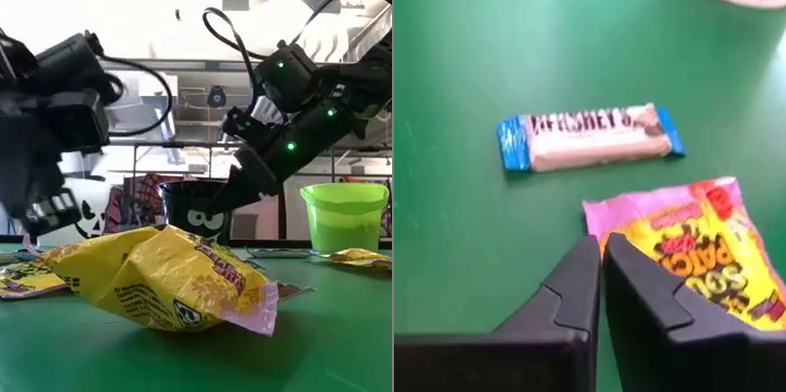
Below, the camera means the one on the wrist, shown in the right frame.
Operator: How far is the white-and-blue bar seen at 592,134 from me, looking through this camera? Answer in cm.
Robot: 19.2 centimeters
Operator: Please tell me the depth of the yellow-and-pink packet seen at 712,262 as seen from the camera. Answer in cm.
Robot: 15.9 centimeters
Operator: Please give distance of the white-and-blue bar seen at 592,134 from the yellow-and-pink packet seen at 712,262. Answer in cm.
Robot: 8.1 centimeters
